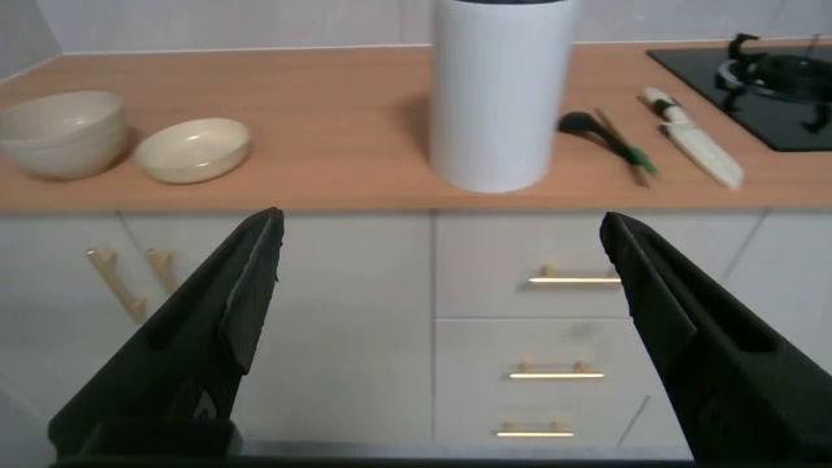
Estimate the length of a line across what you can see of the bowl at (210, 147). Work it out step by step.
Real span ~ 12.5 cm
Endpoints: (140, 165), (250, 137)
Apparent span = sqrt((250 - 140)**2 + (165 - 137)**2) = 114 px
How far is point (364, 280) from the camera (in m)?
0.548
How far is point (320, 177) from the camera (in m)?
0.476
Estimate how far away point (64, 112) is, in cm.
52.8
